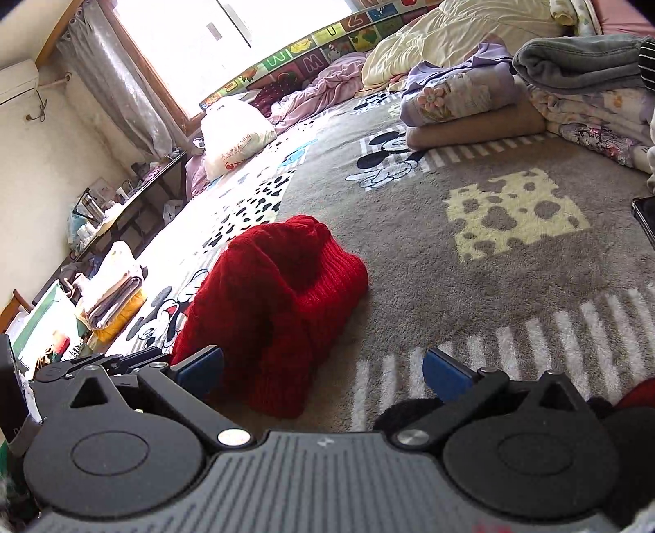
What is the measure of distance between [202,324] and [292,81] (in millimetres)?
1811

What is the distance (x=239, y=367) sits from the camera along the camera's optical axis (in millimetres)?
257

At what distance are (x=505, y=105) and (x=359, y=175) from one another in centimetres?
28.6

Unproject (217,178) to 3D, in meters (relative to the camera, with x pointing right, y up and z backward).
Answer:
(-0.493, 0.460, -1.314)

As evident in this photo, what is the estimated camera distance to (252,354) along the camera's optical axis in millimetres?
258

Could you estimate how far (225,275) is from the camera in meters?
0.250

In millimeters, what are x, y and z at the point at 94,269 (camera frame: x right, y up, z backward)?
(-1261, 40, -1332)

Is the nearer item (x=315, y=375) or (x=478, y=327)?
(x=478, y=327)

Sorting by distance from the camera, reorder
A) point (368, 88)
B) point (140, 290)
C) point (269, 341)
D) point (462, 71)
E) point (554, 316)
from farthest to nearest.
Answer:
point (368, 88), point (140, 290), point (462, 71), point (269, 341), point (554, 316)

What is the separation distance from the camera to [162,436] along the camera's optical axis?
0.168ft

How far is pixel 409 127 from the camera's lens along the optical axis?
469mm

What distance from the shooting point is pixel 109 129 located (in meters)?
1.808

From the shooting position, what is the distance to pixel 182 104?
69.41 inches

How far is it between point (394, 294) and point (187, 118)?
216.5 cm

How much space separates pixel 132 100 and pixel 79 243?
3.397 feet

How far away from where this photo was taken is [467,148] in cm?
41.1

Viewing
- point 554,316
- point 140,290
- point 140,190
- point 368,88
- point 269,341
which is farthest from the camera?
point 140,190

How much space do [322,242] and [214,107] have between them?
141.2 cm

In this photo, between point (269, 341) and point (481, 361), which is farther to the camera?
point (269, 341)

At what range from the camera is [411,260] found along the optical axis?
300mm

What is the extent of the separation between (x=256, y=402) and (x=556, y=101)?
1.738ft

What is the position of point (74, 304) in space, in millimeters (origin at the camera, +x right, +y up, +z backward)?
(-1281, -141, -1178)

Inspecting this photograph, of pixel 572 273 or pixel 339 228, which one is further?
pixel 339 228
